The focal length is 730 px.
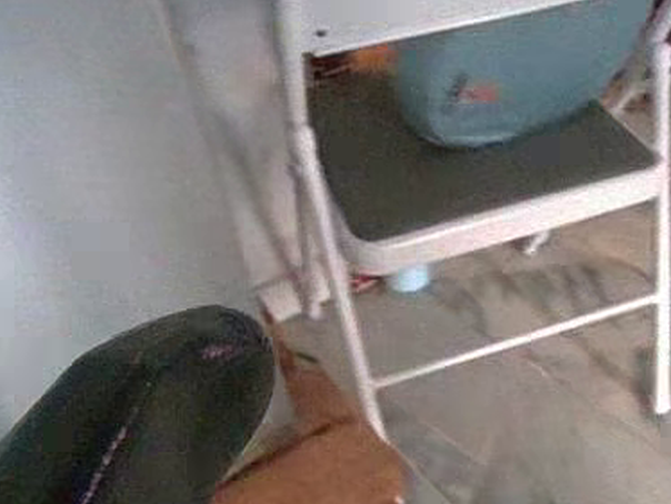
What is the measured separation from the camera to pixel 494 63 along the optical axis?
2.425ft

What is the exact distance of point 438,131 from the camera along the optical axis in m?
0.804

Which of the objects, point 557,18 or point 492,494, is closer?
point 557,18

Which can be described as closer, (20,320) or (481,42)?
(20,320)

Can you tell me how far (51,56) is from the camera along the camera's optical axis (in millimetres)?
501

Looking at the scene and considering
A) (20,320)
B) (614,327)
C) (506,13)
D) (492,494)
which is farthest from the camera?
(614,327)

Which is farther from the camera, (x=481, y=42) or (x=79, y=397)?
(x=481, y=42)

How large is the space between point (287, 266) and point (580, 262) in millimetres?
510

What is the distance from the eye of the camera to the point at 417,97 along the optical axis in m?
0.768

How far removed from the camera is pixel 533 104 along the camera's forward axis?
0.818 meters

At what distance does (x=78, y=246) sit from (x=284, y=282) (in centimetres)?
67.5

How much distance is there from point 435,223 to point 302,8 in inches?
10.15

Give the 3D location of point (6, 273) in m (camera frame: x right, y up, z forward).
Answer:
(-0.230, -0.017, 0.542)

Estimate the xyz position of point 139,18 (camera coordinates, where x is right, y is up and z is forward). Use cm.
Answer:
(-13.2, 15.7, 52.6)

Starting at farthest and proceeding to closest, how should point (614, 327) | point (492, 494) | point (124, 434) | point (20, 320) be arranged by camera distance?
point (614, 327), point (492, 494), point (20, 320), point (124, 434)

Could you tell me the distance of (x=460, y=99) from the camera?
772mm

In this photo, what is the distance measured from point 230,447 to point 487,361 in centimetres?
104.7

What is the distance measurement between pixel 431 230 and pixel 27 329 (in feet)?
1.263

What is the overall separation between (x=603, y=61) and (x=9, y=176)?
602 mm

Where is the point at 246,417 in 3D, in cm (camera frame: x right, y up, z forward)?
(-1.2, -2.2, 9.8)

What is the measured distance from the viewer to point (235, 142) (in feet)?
3.524

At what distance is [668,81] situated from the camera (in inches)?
31.40

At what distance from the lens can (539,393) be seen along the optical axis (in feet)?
3.379
